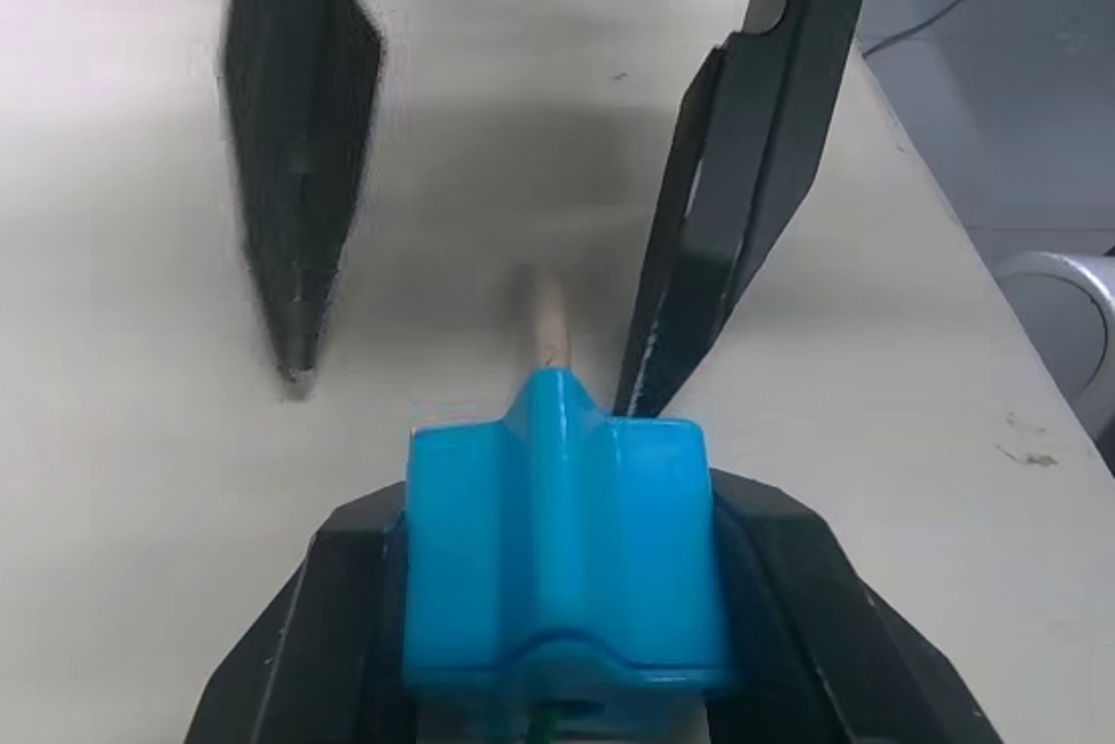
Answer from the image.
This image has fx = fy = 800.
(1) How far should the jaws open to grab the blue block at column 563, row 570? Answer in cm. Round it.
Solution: 3cm
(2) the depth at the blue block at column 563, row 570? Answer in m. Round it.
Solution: 0.07m
